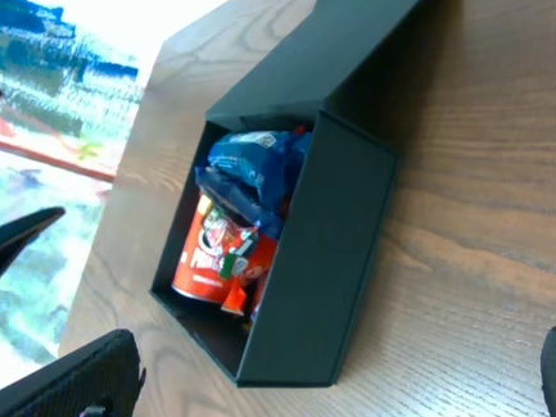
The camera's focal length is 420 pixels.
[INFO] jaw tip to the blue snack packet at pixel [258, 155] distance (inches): 8.2
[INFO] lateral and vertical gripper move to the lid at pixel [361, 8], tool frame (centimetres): right: 2.2, then up: 8.1
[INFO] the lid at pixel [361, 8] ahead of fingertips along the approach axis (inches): 13.2
